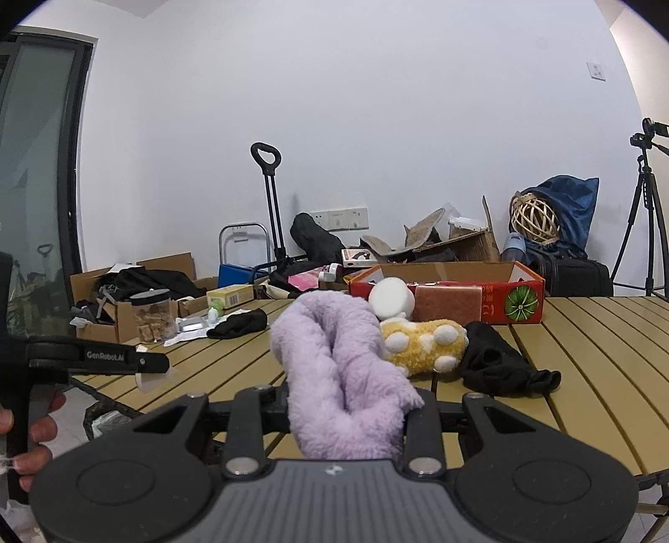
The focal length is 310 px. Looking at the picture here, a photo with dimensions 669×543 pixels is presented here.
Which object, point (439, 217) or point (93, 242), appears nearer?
point (439, 217)

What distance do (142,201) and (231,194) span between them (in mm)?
728

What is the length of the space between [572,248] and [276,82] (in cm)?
145.1

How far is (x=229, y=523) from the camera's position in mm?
39

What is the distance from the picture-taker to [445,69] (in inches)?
38.48

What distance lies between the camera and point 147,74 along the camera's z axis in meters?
1.385

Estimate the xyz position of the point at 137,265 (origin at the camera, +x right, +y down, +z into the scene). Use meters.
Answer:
(-1.262, -0.233, 1.677)

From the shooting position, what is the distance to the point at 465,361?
11.58 inches

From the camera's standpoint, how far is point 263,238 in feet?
4.664

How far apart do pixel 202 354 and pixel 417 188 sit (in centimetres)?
103.8

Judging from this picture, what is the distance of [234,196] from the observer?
1.425 metres

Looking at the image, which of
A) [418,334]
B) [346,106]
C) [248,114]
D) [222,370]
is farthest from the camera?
[248,114]

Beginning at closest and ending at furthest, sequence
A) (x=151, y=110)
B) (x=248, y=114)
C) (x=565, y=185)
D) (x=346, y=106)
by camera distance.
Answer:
1. (x=565, y=185)
2. (x=346, y=106)
3. (x=248, y=114)
4. (x=151, y=110)

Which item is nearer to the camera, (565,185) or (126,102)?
(565,185)

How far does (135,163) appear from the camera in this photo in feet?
5.105

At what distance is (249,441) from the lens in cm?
6.5

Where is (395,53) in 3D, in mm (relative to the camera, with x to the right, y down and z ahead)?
(261, -1089, 1021)

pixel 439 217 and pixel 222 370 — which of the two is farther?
pixel 439 217

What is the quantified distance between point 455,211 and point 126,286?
49.57 inches

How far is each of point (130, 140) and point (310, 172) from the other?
136.7 centimetres

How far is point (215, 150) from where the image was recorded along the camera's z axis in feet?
4.564

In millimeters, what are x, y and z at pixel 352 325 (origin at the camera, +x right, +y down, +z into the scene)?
(6, 9, 116)

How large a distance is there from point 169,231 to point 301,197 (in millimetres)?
860
